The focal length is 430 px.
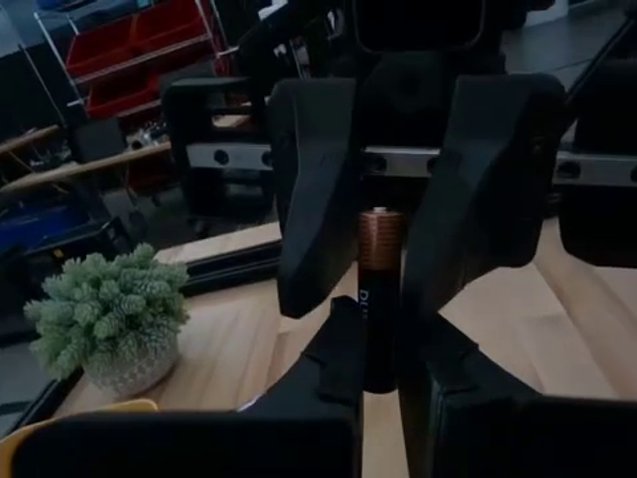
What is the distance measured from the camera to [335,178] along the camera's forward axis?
110 mm

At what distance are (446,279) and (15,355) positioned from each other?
2.959m

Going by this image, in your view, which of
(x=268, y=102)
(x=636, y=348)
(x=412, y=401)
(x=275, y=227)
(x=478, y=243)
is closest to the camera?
(x=412, y=401)

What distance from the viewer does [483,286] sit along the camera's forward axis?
43.0 cm

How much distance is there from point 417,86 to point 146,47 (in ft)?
11.478

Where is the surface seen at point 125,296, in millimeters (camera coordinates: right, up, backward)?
(-179, -54, -399)

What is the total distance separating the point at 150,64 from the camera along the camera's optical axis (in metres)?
3.196

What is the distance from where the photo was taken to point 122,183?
3613mm

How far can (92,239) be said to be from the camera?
2.162 m

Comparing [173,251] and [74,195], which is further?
[74,195]

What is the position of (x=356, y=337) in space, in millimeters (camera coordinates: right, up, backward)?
(7, -18, -80)

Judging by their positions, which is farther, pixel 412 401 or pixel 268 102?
pixel 268 102

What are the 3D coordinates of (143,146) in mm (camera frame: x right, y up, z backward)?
(-998, 527, -2465)

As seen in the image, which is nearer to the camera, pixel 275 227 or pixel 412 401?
pixel 412 401

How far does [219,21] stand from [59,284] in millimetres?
3226

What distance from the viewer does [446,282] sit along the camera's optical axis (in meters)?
0.095

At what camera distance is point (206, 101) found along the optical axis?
0.167m

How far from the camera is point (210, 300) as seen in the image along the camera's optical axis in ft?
1.878

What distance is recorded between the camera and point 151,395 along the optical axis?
1.432 ft

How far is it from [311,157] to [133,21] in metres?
3.674

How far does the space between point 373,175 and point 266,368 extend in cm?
31.7

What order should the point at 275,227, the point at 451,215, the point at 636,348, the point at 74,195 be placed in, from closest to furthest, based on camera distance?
the point at 451,215 < the point at 636,348 < the point at 275,227 < the point at 74,195

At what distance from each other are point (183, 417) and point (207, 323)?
1.682ft
